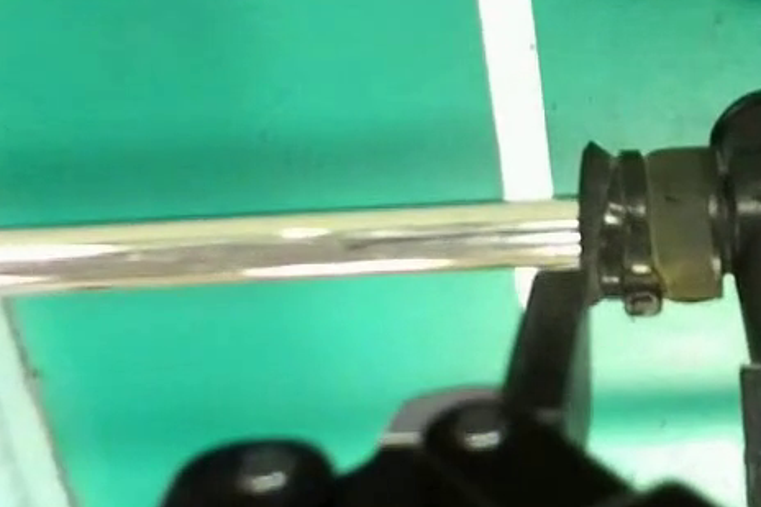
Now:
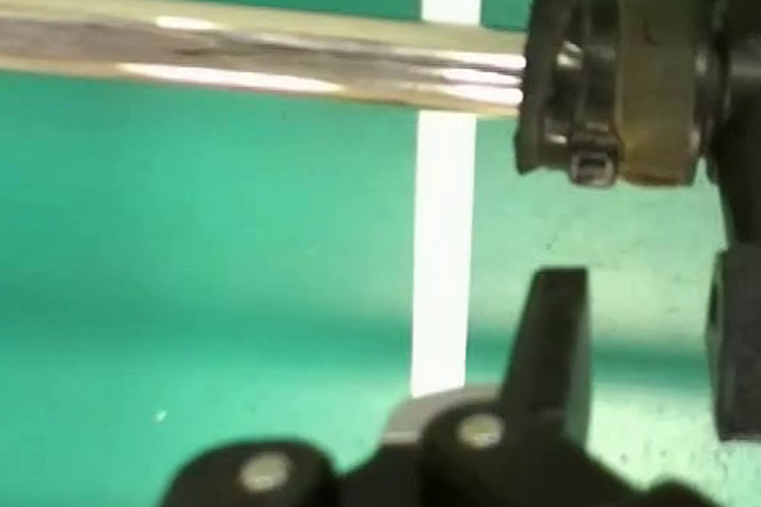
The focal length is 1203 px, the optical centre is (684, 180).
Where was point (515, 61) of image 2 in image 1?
[572, 224]
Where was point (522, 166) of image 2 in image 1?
[590, 301]
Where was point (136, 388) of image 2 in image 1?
hidden
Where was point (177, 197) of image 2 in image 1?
[329, 323]
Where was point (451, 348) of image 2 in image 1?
hidden
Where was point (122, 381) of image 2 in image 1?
hidden
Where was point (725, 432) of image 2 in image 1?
out of view
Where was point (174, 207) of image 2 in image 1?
[327, 331]
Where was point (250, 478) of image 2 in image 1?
on the gripper
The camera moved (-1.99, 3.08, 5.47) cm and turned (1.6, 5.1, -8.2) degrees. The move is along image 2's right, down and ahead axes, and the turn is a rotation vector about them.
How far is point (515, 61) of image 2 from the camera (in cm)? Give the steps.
Match in image 1: (572, 224)
Lens distortion: small
With the camera's turn undone = (572, 224) rotated by (-1.6, -5.1, 8.2) degrees = (455, 234)
Disparity in y = 234 - 61 = 173 px
Pixels from centre = 234 - 180 = 54 px
Depth = (focal length · move down - pixels from centre · move ahead) / disparity = (1203 · 3.08 - 54 · 5.47) / 173 = (3705.24 - 295.38) / 173 = 3409.86 / 173 = 19.7 cm
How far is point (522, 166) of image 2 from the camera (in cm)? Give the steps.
Match in image 1: (590, 301)
Lens distortion: small
With the camera's turn undone = (590, 301) rotated by (-1.6, -5.1, 8.2) degrees = (462, 314)
Disparity in y = 314 - 166 = 148 px
Pixels from centre = 314 - 180 = 134 px
Depth = (focal length · move down - pixels from centre · move ahead) / disparity = (1203 · 3.08 - 134 · 5.47) / 148 = (3705.24 - 732.98) / 148 = 2972.26 / 148 = 20.1 cm
